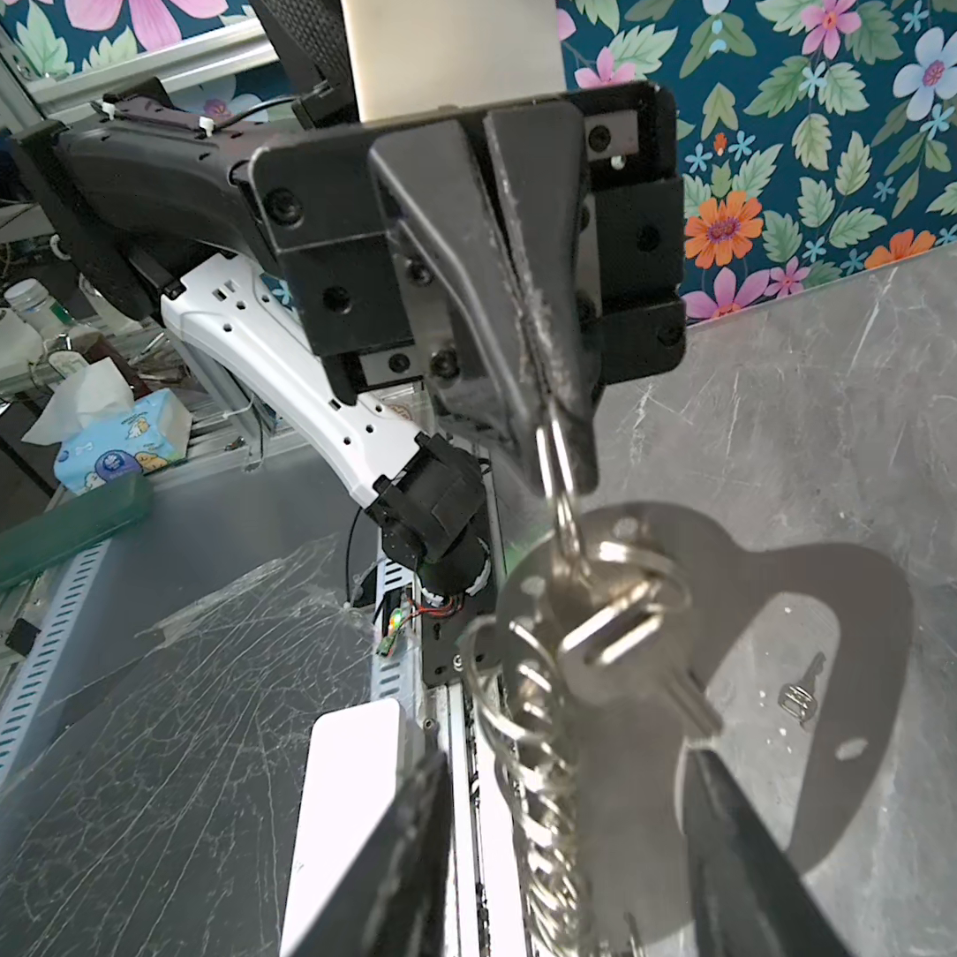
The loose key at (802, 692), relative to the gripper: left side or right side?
Right.

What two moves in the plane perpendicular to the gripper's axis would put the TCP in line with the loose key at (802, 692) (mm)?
Right by 177 mm, then down by 262 mm.

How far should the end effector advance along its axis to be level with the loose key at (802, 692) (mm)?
248 mm.

